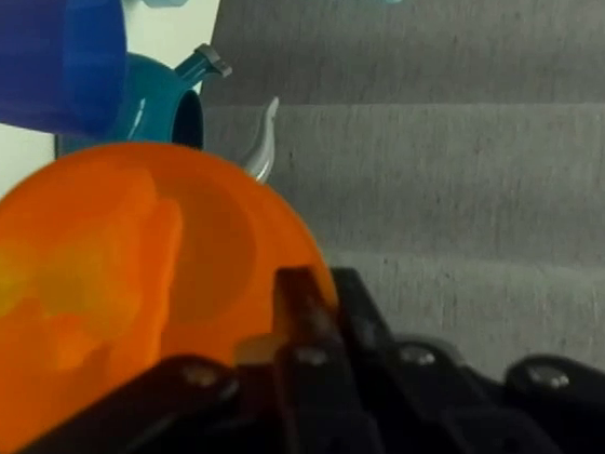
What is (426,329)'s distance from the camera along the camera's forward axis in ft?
3.325

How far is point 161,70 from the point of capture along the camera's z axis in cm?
51.4

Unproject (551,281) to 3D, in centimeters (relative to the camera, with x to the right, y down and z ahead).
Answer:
(29.2, 6.5, 102.1)

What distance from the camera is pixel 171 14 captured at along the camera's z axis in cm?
71.5

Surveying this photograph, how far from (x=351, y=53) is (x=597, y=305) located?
1.571 ft

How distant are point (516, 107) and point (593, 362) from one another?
0.334 meters

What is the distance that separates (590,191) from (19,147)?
2.632ft

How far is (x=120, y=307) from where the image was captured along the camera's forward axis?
169 mm

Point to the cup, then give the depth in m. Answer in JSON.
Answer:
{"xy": [216, 249], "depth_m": 0.178}

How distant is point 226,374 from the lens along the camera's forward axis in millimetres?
121

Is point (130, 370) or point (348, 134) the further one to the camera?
point (348, 134)

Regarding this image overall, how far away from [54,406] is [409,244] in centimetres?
91.8

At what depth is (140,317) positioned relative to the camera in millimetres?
170

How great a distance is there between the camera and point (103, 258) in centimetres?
17.1

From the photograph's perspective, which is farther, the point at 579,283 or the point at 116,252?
the point at 579,283

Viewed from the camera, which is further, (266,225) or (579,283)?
(579,283)

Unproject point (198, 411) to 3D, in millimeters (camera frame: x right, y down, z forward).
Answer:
(-15, 26, 112)

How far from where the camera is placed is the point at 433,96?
1.165 metres
